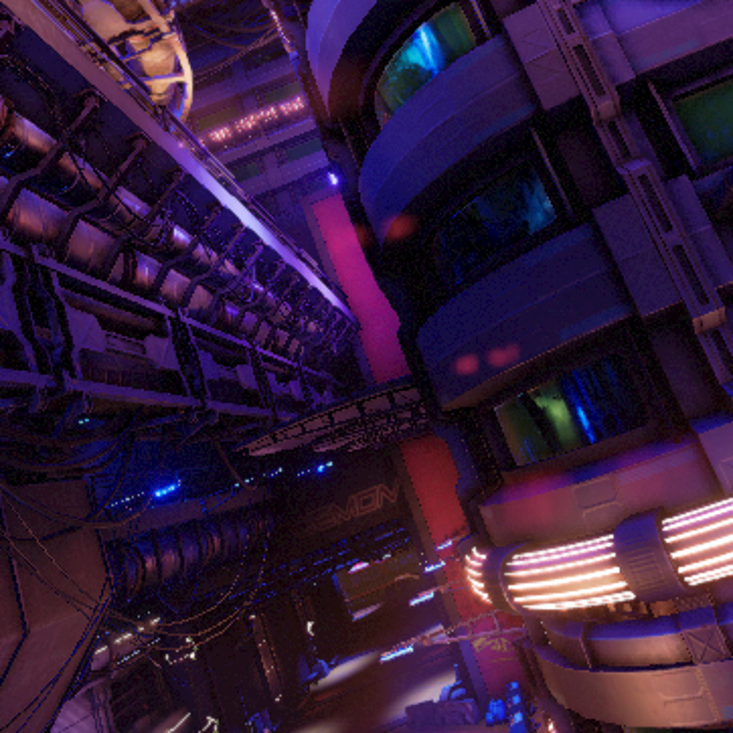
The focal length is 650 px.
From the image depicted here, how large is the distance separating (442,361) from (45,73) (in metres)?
7.57

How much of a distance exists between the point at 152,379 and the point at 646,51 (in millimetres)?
11457

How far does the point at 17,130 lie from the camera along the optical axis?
10213 mm

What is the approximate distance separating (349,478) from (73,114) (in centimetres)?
2534

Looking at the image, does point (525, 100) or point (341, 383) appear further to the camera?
point (341, 383)

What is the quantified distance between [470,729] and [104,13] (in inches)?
1173

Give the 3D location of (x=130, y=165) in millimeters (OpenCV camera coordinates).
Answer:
(-4307, -3804, 12279)

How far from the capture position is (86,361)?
1233 centimetres

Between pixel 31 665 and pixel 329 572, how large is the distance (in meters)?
26.1

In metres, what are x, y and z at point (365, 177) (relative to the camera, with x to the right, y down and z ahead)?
(0.02, -3.31, 10.99)

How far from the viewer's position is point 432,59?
32.4 ft

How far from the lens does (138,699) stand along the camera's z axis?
3318cm

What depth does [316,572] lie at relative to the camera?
3855 cm

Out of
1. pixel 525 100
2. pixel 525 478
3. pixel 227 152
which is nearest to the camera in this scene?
pixel 525 100

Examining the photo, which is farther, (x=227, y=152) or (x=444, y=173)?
(x=227, y=152)

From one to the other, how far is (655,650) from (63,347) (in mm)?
9640

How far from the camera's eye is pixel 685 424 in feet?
26.1

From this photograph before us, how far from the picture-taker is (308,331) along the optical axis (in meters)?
26.5

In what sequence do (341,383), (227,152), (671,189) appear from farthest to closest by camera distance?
(227,152)
(341,383)
(671,189)

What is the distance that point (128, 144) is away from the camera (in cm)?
1256

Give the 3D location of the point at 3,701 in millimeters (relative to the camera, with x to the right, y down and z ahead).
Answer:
(-6625, 6112, 13563)

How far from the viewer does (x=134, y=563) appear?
68.6 ft

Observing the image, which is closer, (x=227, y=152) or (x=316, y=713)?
(x=316, y=713)
